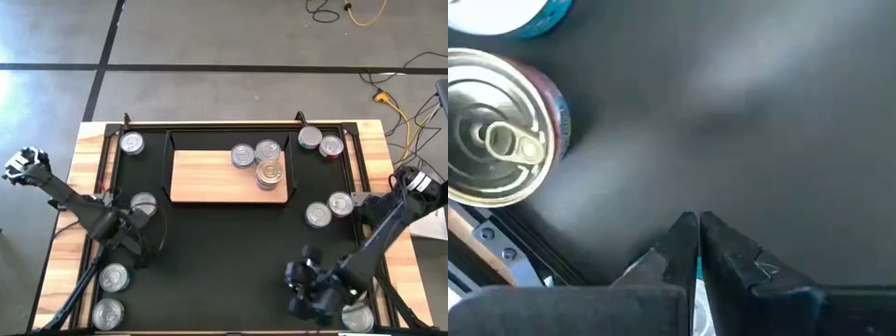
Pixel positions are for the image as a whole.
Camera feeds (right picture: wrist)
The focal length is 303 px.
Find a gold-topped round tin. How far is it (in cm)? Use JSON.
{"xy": [475, 128], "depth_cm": 16.7}
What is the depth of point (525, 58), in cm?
19.4
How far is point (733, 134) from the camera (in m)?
0.21
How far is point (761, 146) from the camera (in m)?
0.21
